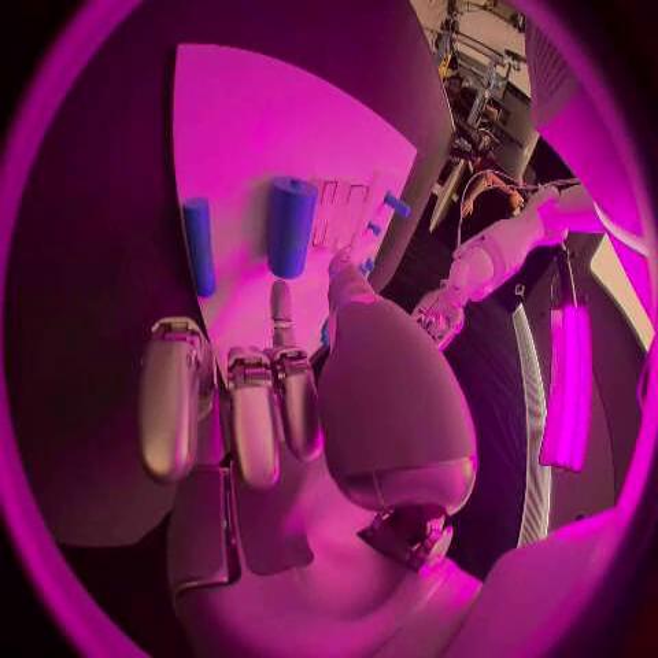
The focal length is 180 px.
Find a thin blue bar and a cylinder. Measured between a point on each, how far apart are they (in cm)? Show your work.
Thin blue bar: at (198, 246), depth ≈ 8.5 cm
Cylinder: at (289, 226), depth ≈ 11.8 cm
Difference across the image ≈ 5.1 cm
Depth difference = 11.8 - 8.5 = 3.3 cm
Total distance = √(difference across the image² + depth difference²) = √(5.1² + 3.3²) = 6.1 cm
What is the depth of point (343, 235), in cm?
20.1
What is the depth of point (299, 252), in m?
0.136
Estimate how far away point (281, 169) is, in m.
0.113
